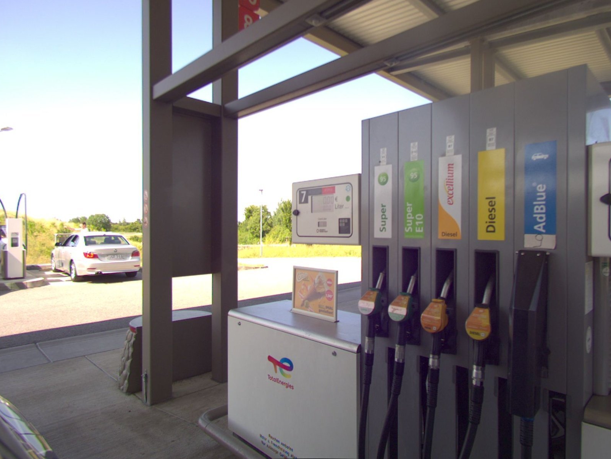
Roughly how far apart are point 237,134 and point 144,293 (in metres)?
7.13

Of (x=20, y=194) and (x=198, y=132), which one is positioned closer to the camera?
(x=198, y=132)

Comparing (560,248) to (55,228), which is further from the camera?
(55,228)

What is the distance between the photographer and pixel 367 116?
1.67 metres

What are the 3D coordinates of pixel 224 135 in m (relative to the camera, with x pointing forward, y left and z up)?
(3.79, 0.80, 0.90)

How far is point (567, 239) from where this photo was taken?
1.13m

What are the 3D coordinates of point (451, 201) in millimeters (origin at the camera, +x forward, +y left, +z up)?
(1377, -533, 101)

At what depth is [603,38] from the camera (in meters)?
1.03

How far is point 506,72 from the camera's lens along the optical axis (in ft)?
4.13

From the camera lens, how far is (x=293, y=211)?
2.03 m

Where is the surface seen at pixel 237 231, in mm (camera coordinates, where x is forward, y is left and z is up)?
(3888, 692, -23)

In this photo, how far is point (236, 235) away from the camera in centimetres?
384

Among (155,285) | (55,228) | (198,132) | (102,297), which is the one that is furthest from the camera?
(55,228)

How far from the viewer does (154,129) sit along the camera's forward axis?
3.32 metres

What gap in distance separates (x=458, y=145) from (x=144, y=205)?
9.04ft

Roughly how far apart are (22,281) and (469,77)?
12.5m

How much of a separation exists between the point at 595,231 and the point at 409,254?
23753 mm

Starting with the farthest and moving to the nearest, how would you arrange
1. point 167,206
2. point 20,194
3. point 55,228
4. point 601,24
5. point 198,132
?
point 55,228
point 20,194
point 198,132
point 167,206
point 601,24

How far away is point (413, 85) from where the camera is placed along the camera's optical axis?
164 centimetres

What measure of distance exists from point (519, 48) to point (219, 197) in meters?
3.05

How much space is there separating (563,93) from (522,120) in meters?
0.13

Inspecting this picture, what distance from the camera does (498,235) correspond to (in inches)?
50.4
